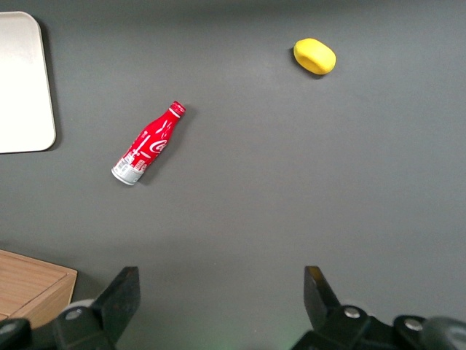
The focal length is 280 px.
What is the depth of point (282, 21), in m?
0.56
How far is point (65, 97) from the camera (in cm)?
57.0
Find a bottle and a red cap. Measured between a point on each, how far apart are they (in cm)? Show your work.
Bottle: at (153, 138), depth ≈ 53.0 cm
Red cap: at (177, 107), depth ≈ 53.7 cm
Offset in the image plane ≈ 7.5 cm
Depth offset = 53.7 − 53.0 = 0.7 cm
Straight-line distance = √(offset in the image plane² + depth offset²) = √(7.5² + 0.7²) = 7.5 cm
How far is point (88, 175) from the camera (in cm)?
58.7
